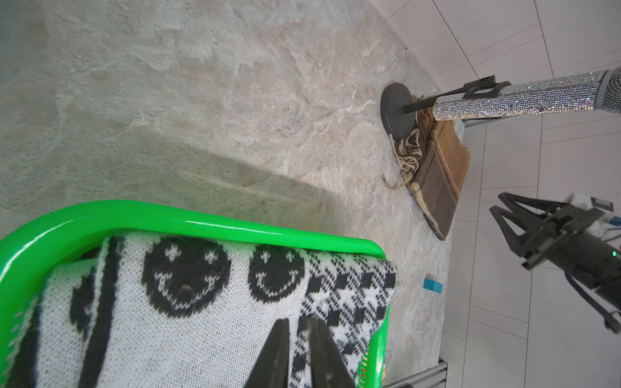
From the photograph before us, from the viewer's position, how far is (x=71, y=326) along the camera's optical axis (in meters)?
0.129

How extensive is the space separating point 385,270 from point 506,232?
10.98 inches

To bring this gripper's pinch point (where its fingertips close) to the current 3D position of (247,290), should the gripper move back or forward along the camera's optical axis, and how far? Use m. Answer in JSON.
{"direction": "forward", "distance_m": 0.097}

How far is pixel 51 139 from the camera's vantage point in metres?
0.183

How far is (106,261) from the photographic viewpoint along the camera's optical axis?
13.7cm

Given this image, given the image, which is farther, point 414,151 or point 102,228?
point 414,151

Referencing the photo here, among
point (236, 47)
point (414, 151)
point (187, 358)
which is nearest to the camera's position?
point (187, 358)

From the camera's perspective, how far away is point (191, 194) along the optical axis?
0.803 feet

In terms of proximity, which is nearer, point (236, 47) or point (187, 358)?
point (187, 358)

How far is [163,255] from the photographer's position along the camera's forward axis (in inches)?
5.99

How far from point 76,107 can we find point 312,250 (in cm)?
25.2

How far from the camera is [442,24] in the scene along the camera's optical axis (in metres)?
0.466

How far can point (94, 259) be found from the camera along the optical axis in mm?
148

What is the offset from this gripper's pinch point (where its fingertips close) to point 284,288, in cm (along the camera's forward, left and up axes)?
(11.6, 2.0, -3.1)

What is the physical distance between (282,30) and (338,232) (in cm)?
30.3

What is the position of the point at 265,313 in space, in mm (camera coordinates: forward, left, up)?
(206, 37, -102)

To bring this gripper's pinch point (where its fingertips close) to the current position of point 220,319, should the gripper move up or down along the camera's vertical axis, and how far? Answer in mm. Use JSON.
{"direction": "down", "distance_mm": 43}

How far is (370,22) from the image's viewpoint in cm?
42.3

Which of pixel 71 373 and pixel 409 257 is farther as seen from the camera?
pixel 409 257

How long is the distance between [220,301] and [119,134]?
17.8 cm

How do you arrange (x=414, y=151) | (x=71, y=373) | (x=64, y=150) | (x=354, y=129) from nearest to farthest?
(x=71, y=373)
(x=64, y=150)
(x=354, y=129)
(x=414, y=151)

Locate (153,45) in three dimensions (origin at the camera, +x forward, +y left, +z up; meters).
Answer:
(0.222, 0.156, 0.147)

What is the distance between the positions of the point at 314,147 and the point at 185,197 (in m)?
0.196

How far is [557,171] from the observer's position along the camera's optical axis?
57.7cm

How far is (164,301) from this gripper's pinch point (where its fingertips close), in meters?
0.115

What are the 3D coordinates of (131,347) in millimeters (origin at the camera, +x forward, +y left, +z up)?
(143, 115, -92)

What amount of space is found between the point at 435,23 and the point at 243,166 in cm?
51.2
